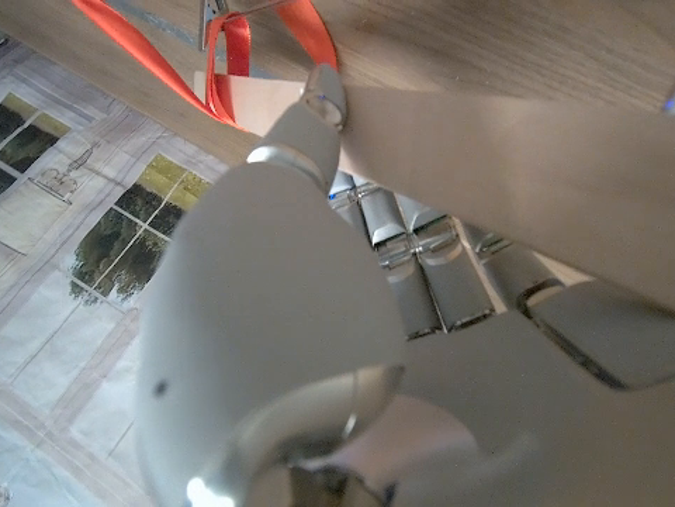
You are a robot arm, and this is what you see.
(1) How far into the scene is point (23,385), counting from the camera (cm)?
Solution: Point (23,385) sits about 50 centimetres away.
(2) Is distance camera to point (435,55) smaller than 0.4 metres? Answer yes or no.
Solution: Yes.
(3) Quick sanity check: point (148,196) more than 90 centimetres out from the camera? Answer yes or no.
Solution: No.
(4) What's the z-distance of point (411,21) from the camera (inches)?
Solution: It's 9 inches away.
